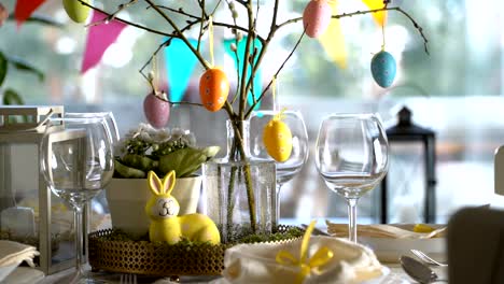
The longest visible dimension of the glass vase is 0.16 m.
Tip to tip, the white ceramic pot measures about 0.13 m.
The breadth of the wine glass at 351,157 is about 0.09 m.
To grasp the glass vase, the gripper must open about 0.10 m.
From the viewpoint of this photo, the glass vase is 1.98 m away.
